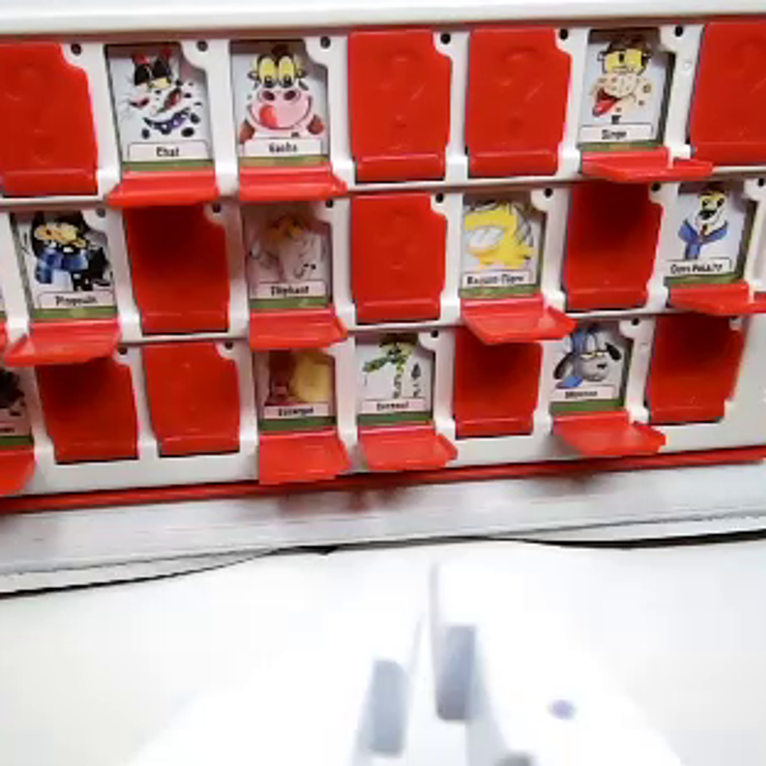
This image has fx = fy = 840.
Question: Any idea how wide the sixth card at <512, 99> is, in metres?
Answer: 0.027 m.

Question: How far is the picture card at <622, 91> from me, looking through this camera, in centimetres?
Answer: 23.8 cm.

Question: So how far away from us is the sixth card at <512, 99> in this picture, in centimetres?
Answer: 22.9 cm.

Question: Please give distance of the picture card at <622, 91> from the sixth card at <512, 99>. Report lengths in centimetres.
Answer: 3.4 cm.

